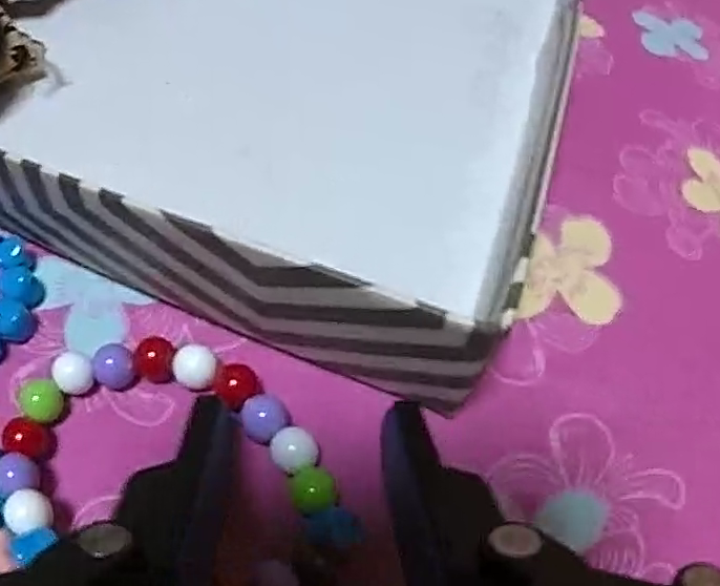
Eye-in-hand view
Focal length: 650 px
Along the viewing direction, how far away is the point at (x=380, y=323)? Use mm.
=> Roughly 113 millimeters
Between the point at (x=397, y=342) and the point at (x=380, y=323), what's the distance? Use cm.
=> Roughly 0.6 centimeters
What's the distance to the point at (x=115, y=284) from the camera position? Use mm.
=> Roughly 146 millimeters
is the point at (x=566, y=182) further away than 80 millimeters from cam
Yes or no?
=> Yes
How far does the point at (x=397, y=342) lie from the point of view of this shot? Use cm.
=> Roughly 11.7 centimeters
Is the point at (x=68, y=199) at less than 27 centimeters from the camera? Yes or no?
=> Yes
